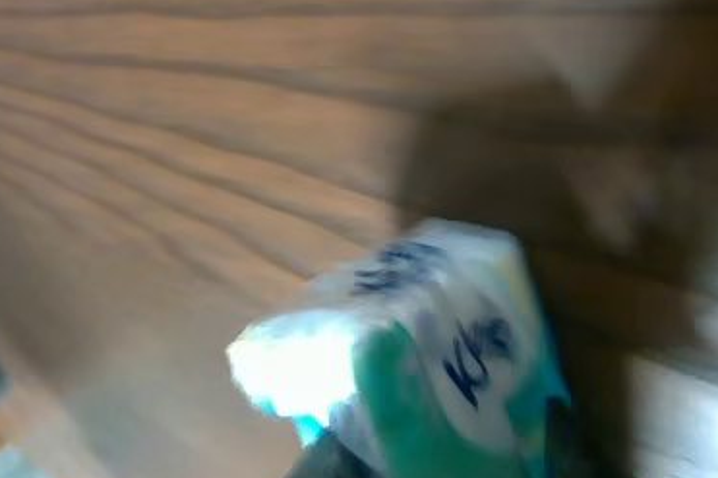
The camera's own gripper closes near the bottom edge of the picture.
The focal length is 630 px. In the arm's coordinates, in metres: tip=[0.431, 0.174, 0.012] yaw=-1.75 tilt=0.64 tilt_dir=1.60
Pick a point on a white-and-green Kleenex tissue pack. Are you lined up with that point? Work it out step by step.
White-and-green Kleenex tissue pack: at (405, 360)
Spot straight below the gripper: (523, 361)
Offset right in the image ≈ 0.001 m
Offset up in the image ≈ 0.026 m
Image right, in the arm's axes = (cos(yaw), sin(yaw)) = (cos(-1.75), sin(-1.75)) = (-0.178, -0.984)
Image up, in the arm's axes = (-sin(yaw), cos(yaw)) = (0.984, -0.178)
Move = offset right * image right + offset up * image up = 0.001 * (-0.178, -0.984) + 0.026 * (0.984, -0.178) = (0.025, -0.006) m
New position = tip + move = (0.431, 0.174) + (0.025, -0.006) = (0.456, 0.168) m
Length of the move = sqrt(0.025^2 + (-0.006)^2) = 0.026 m
Lined up (within 0.02 m)? 0.026 >= 0.02, so no
